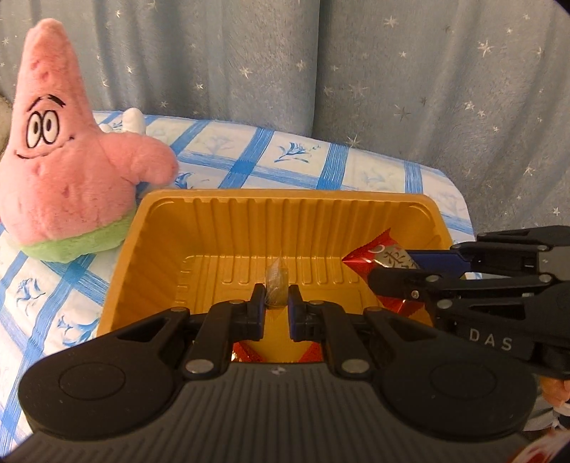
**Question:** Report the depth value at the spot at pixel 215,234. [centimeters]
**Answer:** 24.2

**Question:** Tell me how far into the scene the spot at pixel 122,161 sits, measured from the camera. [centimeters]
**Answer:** 20.6

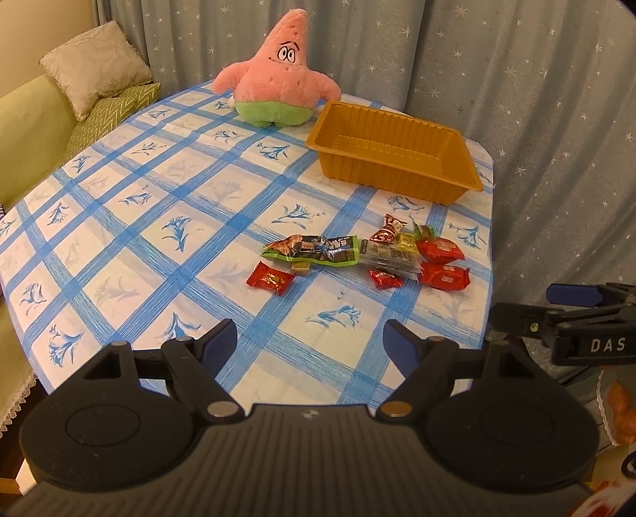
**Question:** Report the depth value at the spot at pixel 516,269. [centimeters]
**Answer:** 87.1

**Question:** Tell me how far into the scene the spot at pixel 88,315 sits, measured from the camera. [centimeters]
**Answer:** 27.8

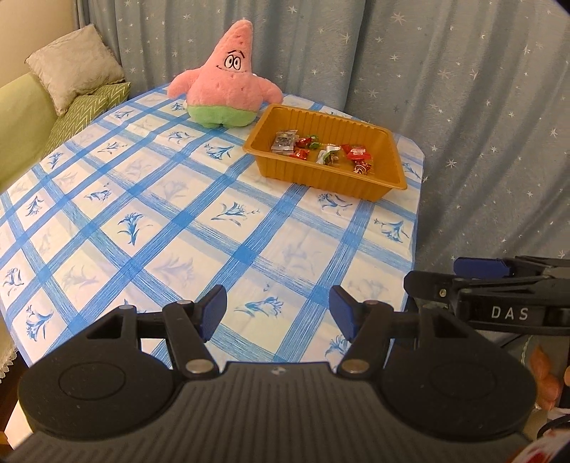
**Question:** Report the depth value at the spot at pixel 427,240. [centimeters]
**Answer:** 92.0

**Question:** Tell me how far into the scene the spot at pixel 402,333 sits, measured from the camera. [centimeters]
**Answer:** 8.0

